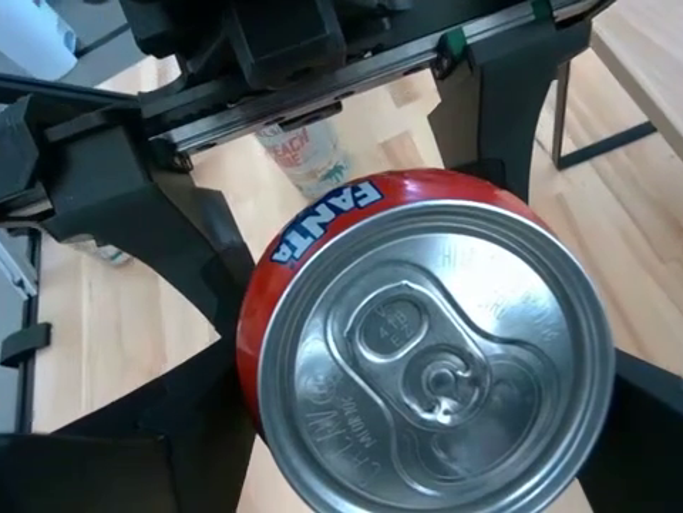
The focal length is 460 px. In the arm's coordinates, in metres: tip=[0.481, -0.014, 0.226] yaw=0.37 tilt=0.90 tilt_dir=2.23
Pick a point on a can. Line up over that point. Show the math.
Can: at (427, 356)
Going straight down, the gripper lands at: (408, 337)
Offset right in the image ≈ 0.010 m
Offset up in the image ≈ -0.015 m
Image right, in the arm's axes = (cos(yaw), sin(yaw)) = (cos(0.37), sin(0.37)) = (0.932, 0.362)
Image up, in the arm's axes = (-sin(yaw), cos(yaw)) = (-0.362, 0.932)
Move = offset right * image right + offset up * image up = 0.010 * (0.932, 0.362) + (-0.015) * (-0.362, 0.932) = (0.015, -0.010) m
New position = tip + move = (0.481, -0.014) + (0.015, -0.010) = (0.496, -0.024) m
Distance to move = sqrt(0.015^2 + (-0.010)^2) = 0.018 m
Lined up before moving (within 0.02 m)? 0.018 < 0.02, so yes
